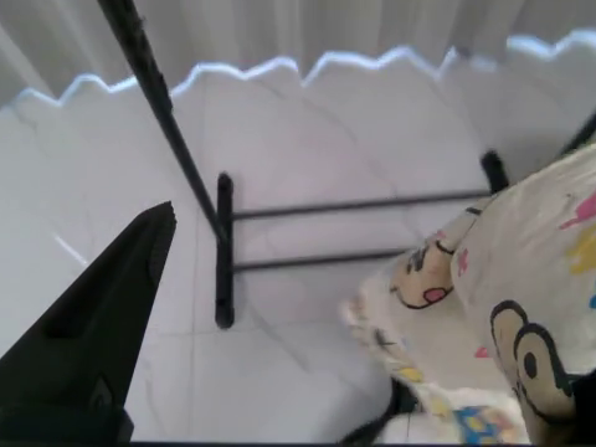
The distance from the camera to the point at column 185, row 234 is 1.02 m.
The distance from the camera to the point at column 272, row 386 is 0.84 m.
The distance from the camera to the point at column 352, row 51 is 1.26 m.
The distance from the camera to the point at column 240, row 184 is 1.09 m.
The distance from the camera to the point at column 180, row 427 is 0.80 m.
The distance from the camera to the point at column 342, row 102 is 1.22 m.
